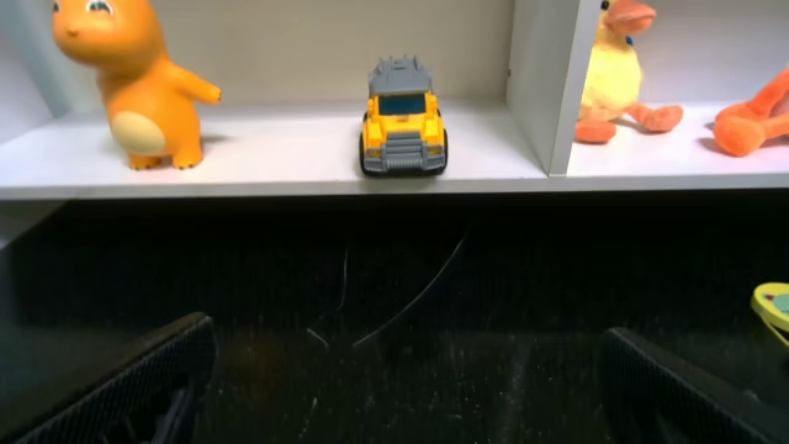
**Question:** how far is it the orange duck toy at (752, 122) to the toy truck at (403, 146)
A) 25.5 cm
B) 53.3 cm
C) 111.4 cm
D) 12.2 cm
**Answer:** A) 25.5 cm

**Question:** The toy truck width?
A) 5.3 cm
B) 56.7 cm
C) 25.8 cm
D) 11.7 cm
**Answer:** A) 5.3 cm

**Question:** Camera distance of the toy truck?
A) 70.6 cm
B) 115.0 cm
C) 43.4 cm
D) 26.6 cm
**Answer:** D) 26.6 cm

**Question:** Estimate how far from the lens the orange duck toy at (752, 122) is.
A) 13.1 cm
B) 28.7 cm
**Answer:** B) 28.7 cm

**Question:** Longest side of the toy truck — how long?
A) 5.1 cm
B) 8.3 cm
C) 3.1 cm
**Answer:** B) 8.3 cm

